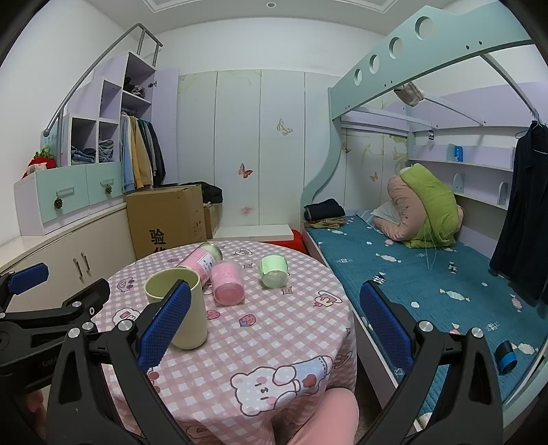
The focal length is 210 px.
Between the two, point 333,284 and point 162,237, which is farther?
point 162,237

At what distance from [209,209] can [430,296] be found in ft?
4.886

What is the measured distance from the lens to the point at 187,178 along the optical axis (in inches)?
69.29

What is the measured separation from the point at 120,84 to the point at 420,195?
2254 mm

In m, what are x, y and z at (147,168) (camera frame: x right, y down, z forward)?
(-0.925, -0.400, 1.316)

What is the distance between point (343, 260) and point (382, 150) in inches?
51.64

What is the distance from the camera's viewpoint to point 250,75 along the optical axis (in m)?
1.547

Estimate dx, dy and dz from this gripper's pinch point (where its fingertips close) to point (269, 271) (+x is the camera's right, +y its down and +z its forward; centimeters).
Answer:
(-1.0, 5.6, 26.8)

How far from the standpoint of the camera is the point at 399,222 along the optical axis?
1.355m

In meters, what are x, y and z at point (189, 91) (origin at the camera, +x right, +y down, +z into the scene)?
(-0.765, -1.187, 1.537)

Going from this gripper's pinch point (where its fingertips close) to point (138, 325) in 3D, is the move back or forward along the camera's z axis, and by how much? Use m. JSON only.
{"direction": "back", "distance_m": 0.061}

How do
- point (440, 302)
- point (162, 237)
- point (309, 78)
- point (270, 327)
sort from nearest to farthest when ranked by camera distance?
point (270, 327), point (440, 302), point (162, 237), point (309, 78)

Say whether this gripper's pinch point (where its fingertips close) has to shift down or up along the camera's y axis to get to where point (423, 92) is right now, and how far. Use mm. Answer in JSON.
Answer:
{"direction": "up", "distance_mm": 736}

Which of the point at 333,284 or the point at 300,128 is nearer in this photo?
the point at 333,284

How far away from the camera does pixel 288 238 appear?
162.8cm

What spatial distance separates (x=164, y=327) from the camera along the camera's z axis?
0.078 m

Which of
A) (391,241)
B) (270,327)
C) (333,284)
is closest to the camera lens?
(270,327)

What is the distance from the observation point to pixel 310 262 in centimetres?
52.5

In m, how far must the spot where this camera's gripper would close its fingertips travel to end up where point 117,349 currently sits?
0.098

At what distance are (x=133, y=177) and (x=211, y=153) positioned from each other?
0.734m

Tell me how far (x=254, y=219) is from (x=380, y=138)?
1451 millimetres

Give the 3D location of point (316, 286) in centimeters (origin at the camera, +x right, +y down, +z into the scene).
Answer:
(8.8, 13.0, 41.7)

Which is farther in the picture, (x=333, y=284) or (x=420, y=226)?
(x=420, y=226)

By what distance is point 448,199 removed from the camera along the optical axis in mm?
1106

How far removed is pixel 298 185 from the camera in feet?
6.093

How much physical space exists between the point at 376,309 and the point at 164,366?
28.0 cm

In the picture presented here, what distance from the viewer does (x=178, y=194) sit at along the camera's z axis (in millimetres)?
1092
